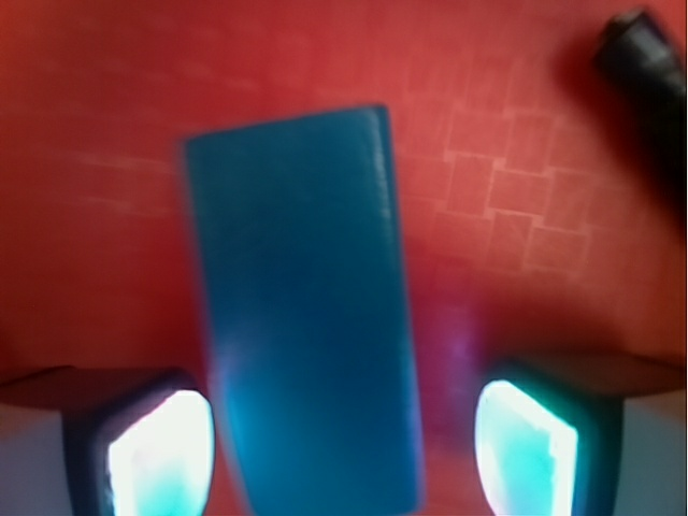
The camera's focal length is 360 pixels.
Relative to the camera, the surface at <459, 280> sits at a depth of 2.9 in.
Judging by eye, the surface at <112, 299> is 3.2 in from the camera.
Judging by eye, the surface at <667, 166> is 2.6 in from the camera.
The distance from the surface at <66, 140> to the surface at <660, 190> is 5.1 in.
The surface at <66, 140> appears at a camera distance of 3.0 in.
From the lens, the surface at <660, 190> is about 2.7 in away.
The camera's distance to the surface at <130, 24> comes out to 2.8 in.
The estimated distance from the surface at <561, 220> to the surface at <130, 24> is 4.0 in.
